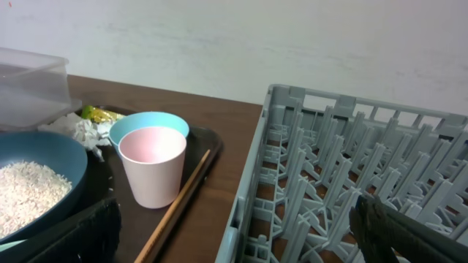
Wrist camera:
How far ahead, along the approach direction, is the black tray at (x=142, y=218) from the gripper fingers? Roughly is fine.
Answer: around 139 mm
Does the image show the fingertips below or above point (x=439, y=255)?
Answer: above
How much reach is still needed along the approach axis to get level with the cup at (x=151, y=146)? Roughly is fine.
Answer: around 196 mm
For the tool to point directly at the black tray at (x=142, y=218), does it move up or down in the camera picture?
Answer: down
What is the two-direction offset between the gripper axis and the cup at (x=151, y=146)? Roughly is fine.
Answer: 104 mm to the left, 74 mm down
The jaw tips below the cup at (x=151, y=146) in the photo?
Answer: yes
